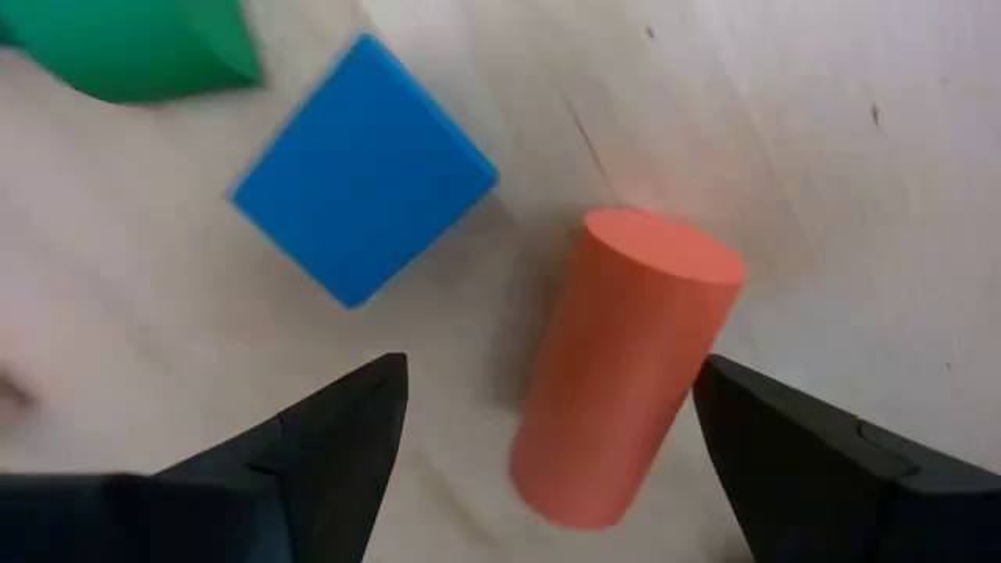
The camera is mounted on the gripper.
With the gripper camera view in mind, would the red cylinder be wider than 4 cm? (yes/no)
no
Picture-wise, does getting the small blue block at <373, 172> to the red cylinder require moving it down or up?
down
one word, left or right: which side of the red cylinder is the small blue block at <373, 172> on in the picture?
left
